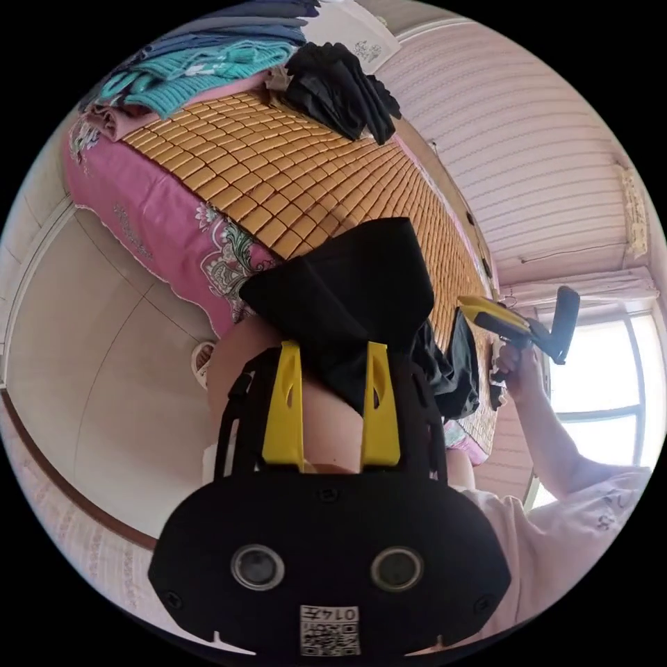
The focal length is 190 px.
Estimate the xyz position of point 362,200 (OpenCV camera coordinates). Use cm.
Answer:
(5.4, -28.2, 33.5)

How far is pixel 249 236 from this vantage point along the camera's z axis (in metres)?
0.20

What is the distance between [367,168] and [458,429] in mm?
830

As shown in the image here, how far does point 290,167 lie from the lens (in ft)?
0.79

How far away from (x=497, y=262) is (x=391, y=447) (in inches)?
108.20

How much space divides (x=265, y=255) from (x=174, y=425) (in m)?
0.71

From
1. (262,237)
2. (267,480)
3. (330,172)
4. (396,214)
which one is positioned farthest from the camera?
(396,214)

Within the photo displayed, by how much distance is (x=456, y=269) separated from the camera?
2.185 ft

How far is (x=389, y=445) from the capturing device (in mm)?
64

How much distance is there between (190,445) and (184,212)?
29.45 inches

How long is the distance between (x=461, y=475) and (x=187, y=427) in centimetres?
94.6

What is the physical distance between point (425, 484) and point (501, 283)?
289.7 centimetres

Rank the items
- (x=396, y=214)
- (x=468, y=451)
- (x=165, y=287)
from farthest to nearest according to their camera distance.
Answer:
(x=468, y=451), (x=165, y=287), (x=396, y=214)

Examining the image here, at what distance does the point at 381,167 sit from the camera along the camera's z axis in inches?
16.68

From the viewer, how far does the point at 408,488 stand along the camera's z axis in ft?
0.15

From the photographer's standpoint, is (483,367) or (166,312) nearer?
(166,312)

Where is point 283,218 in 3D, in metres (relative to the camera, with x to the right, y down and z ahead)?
(-0.070, -0.163, 0.227)

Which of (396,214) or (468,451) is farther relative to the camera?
(468,451)

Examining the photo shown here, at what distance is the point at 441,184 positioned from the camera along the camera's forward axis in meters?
0.89

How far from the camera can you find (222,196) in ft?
0.59

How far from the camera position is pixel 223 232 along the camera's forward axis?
7.53 inches

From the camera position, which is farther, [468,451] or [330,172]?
[468,451]

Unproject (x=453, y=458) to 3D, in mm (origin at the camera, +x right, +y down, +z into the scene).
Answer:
(418, 421, 545)
